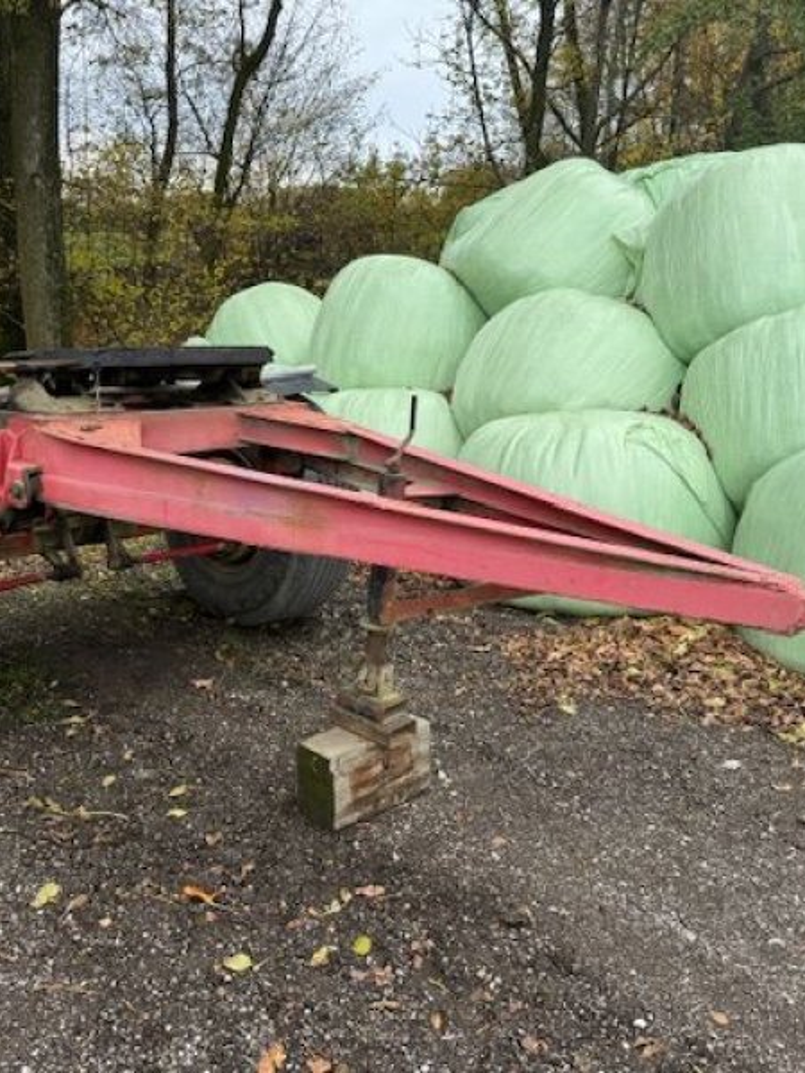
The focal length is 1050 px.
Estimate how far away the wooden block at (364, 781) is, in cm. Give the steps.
Opposite edges: (296, 770), (432, 770)
True span ~ 32.6 cm
Span in pixels = 432 - 296 = 136 px
Distance = focal length * true span / span in pixels = 1050 * 32.6 / 136 = 251.7 cm
